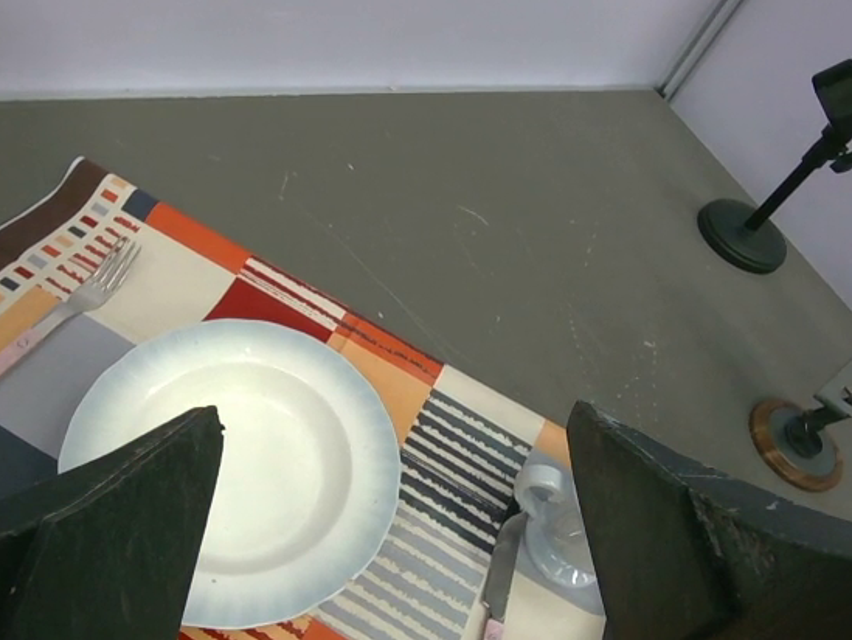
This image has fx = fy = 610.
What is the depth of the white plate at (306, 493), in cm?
40.0
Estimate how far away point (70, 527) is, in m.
0.082
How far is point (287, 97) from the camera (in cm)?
66.3
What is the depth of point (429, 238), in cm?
59.7
